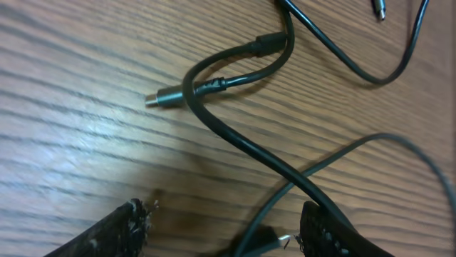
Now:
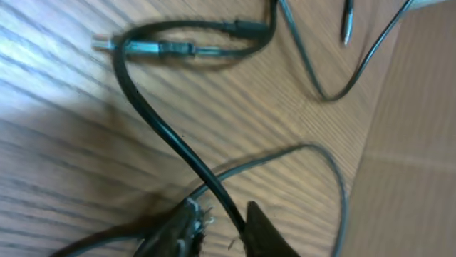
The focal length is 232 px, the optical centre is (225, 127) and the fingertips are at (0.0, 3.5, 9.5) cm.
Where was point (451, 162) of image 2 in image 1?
out of view
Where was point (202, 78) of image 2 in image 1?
[241, 102]
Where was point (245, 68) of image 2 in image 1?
[280, 79]
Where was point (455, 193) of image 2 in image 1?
out of view
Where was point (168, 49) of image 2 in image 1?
[202, 88]
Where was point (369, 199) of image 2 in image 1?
out of view
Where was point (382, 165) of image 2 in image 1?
out of view
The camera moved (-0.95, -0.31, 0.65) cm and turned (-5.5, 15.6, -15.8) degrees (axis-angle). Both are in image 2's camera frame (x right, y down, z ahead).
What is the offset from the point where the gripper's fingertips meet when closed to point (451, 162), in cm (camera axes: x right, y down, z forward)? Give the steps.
Match in image 1: out of view, so can't triangulate
Estimated depth: about 20.3 cm
Right of the camera: about 20.0 cm
Down from the camera: about 3.1 cm
From the fingertips = (right, down, depth) - fingertips = (20.0, 3.1, 20.3) - (0.0, 3.5, 9.5) = (20.0, -0.4, 10.8) cm
Between the fingers? no
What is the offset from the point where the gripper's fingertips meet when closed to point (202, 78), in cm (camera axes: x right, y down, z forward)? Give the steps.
Match in image 1: (241, 102)
Lens distortion: small
With the camera's turn undone = (241, 102) rotated by (5.5, -15.6, 15.8) degrees = (187, 75)
Shift in x = 187 - 202 = -15 px
Pixels from centre = 187 - 225 = -38 px
Depth = (focal length * move right - pixels from centre * move ahead) / shift = (232 * (-0.95) - (-38) * 0.65) / (-15) = (-220.4 - (-24.7)) / (-15) = -195.7 / (-15) = 13.0 cm
Right of the camera = (x - centre x) * depth / focal length = (202 - 225) * 13.0 / 232 = -1.3 cm
Down from the camera = (y - centre y) * depth / focal length = (78 - 127) * 13.0 / 232 = -2.7 cm
From the fingertips = (right, down, depth) - fingertips = (-1.3, -2.7, 13.0) - (0.0, 3.5, 9.5) = (-1.3, -6.2, 3.5) cm
Between the fingers? no
